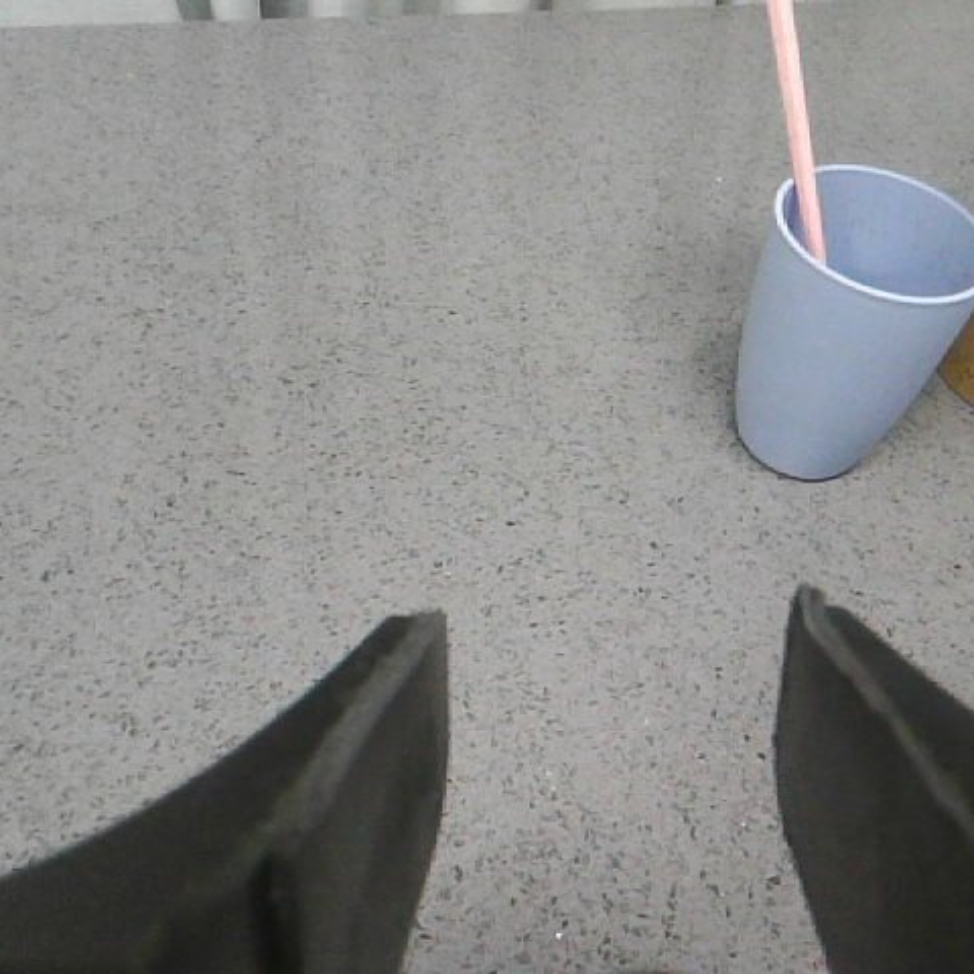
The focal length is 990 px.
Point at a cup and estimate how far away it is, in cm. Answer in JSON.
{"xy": [847, 327], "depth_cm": 32.9}
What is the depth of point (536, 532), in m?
0.363
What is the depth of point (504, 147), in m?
0.535
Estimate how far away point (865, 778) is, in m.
0.093
